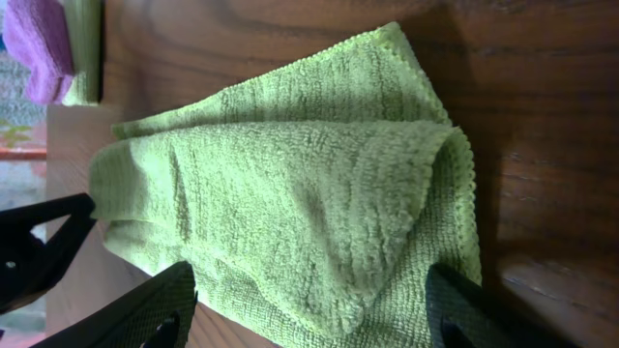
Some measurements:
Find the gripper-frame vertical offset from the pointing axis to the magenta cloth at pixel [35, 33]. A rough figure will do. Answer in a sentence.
The gripper should go 0.07 m up.
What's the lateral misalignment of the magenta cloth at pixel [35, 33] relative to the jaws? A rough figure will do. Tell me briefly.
Looks like 0.28 m to the left.
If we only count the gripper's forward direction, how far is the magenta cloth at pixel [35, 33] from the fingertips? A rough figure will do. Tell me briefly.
0.28 m.
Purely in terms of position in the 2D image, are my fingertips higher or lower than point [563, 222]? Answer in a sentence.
The fingertips are lower in the 2D image.
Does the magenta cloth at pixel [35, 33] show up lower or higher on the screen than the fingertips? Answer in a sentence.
The magenta cloth at pixel [35, 33] is higher in the image.
